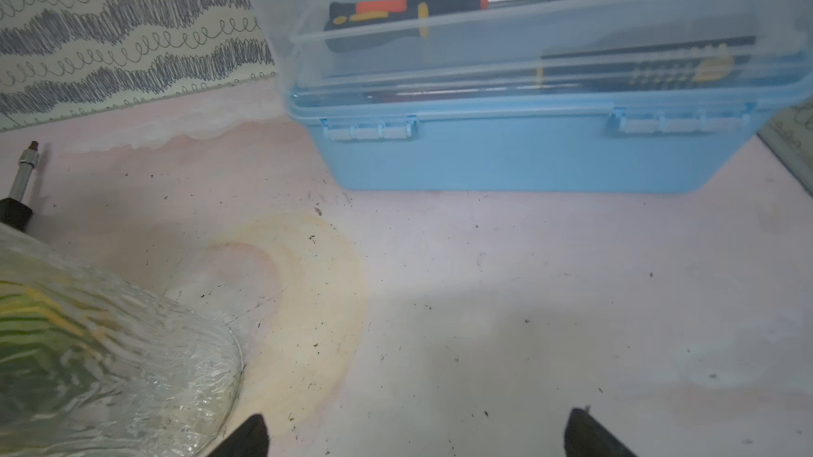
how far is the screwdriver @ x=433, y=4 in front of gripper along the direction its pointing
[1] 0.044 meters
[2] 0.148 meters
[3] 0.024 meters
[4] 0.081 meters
2
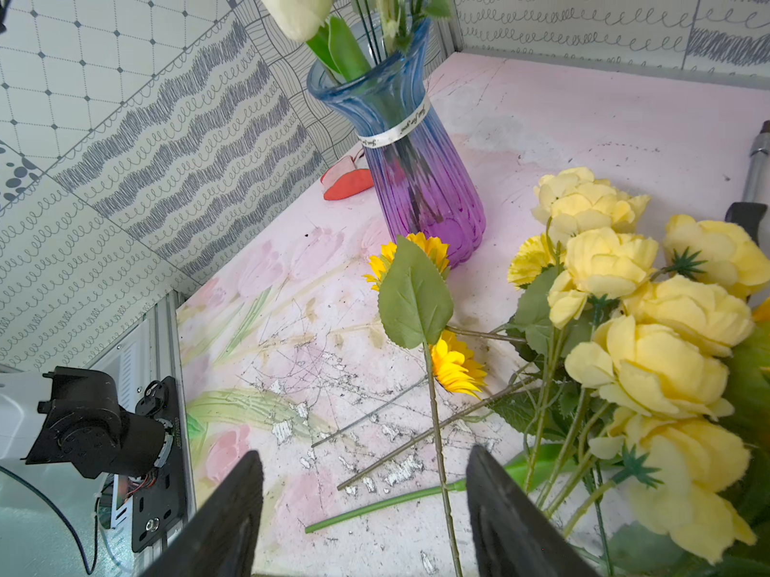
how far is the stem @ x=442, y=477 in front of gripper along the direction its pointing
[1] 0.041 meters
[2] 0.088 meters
2
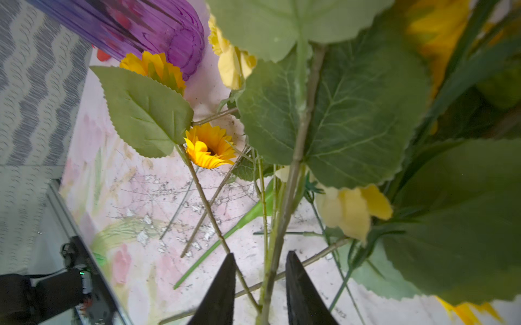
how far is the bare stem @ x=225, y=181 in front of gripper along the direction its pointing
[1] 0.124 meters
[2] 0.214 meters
1
